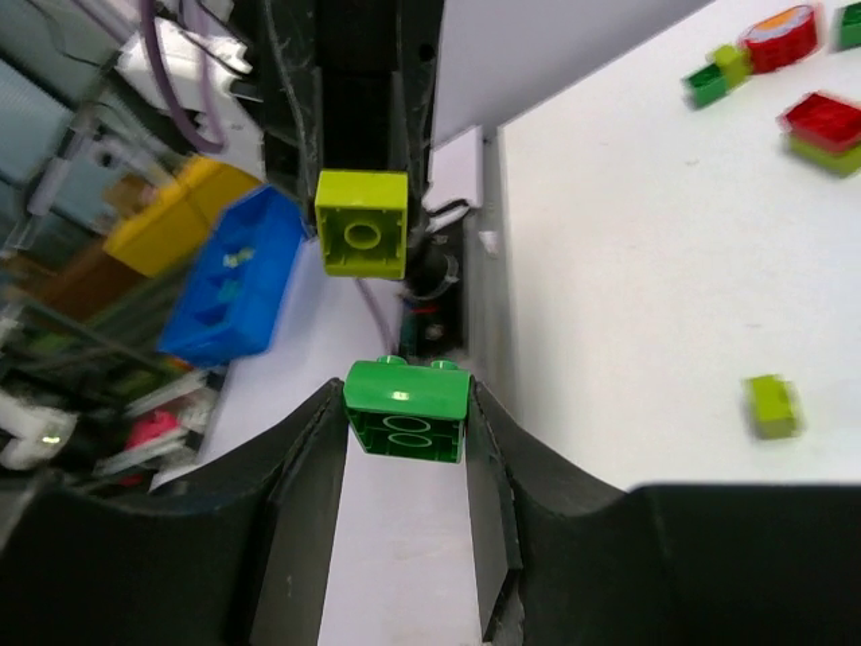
Which should a helper touch first if told to work through the objects from right to left in this photo, the green brick at pixel [706, 86] or the lime-green brick at pixel [359, 207]? Answer: the green brick
For someone behind the camera facing the same way, is the green brick at pixel [706, 86] on their left-hand side? Answer: no
